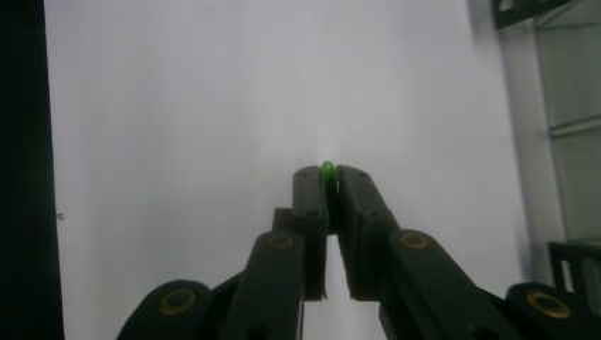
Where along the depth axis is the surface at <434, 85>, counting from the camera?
Estimated at 134 millimeters.
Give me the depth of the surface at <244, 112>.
It's roughly 134 millimeters from the lens.
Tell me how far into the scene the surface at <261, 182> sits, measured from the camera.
133 millimeters.
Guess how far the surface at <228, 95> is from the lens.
The surface at <228, 95> sits about 135 millimeters away.
